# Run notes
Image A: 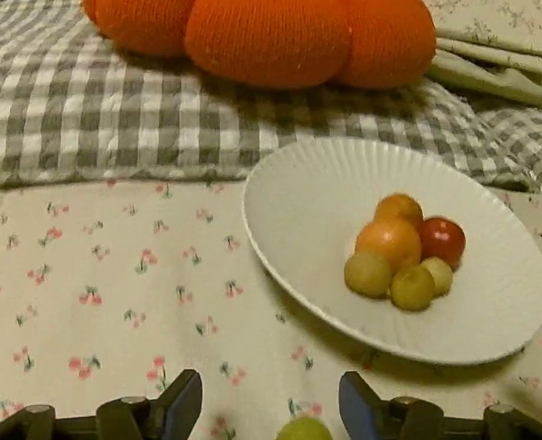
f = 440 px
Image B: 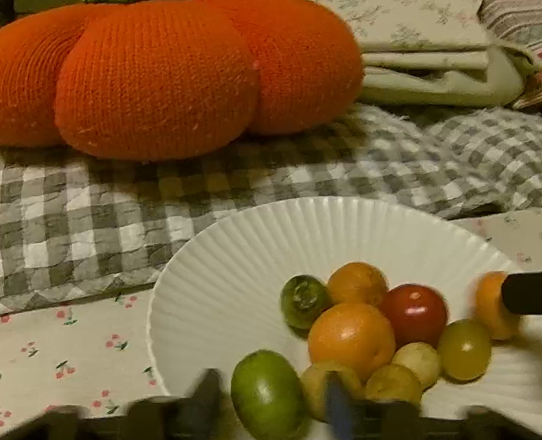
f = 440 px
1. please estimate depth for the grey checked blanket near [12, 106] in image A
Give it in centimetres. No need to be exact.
30
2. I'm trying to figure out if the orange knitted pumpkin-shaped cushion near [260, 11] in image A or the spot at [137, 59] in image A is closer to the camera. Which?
orange knitted pumpkin-shaped cushion near [260, 11] in image A
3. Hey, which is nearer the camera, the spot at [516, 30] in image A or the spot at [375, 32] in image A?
spot at [375, 32] in image A
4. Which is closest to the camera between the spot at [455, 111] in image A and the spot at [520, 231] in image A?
spot at [520, 231] in image A
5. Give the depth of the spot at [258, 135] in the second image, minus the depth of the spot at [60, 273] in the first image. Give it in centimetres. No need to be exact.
9
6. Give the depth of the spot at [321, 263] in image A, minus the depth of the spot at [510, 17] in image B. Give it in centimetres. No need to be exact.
-25
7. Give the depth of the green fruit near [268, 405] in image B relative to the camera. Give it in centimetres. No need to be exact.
14
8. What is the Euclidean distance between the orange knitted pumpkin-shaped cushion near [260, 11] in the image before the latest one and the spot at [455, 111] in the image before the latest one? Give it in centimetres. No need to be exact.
26
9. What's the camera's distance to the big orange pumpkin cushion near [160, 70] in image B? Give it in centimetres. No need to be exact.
24
